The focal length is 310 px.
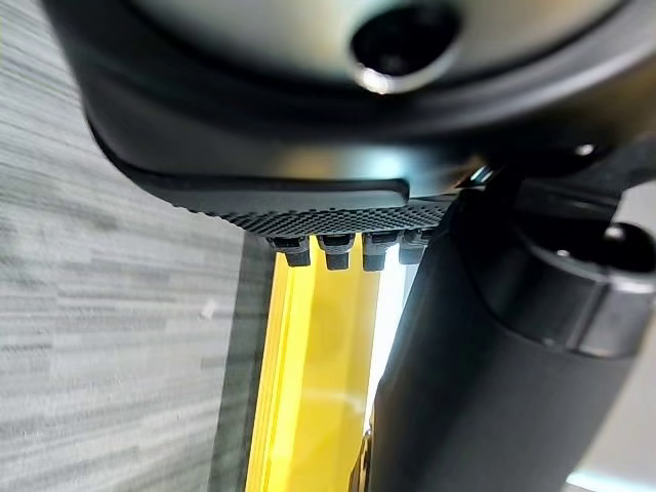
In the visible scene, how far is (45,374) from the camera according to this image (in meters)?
0.524

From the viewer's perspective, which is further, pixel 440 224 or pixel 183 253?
pixel 183 253

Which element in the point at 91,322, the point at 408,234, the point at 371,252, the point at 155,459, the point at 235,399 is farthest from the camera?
the point at 235,399

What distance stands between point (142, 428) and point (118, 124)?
2.718 feet

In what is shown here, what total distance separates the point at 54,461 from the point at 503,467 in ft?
2.598

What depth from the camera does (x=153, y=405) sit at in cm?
68.6

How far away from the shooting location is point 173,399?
724 mm

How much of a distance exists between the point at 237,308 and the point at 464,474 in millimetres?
856

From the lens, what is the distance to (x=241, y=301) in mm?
866

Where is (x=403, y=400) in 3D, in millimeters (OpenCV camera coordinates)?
(14, 34, 74)

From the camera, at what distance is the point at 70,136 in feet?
1.709

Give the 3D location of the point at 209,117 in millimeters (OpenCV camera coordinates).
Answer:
(-21, -23, 50)

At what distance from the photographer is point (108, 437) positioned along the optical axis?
0.614 meters

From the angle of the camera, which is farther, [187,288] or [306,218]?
[187,288]

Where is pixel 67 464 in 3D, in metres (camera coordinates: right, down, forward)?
(-0.503, 0.375, 0.559)

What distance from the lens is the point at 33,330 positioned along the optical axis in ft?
1.657

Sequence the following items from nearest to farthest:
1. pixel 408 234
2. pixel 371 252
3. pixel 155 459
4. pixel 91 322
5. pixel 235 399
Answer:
pixel 408 234 < pixel 371 252 < pixel 91 322 < pixel 155 459 < pixel 235 399

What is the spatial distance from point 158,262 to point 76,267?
0.141 meters

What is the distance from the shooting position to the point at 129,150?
0.058 m

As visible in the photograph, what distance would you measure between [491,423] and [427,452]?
18 mm

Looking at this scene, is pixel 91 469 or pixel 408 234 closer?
pixel 408 234

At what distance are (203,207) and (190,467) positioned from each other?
94.8 cm

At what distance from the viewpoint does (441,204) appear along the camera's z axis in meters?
0.079
